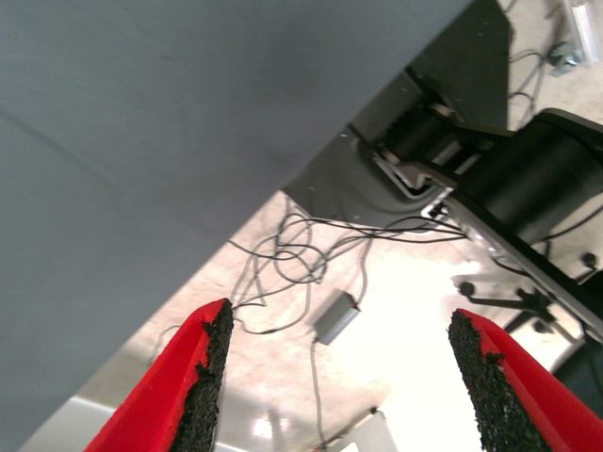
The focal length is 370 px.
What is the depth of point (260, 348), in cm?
153.5
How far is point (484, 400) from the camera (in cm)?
7.7
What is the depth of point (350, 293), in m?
1.486
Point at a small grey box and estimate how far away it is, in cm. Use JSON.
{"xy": [344, 310], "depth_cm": 144.8}
